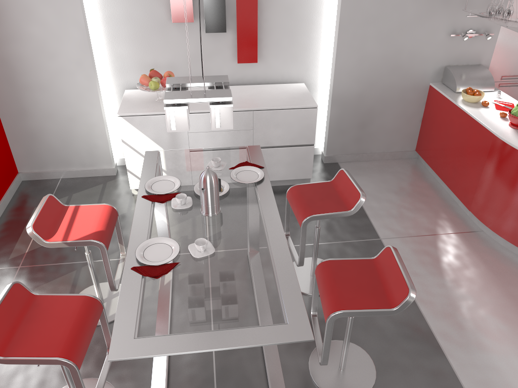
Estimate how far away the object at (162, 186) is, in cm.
271.6
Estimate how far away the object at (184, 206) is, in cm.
256.0
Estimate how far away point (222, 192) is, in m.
2.683
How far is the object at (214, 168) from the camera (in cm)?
292.0
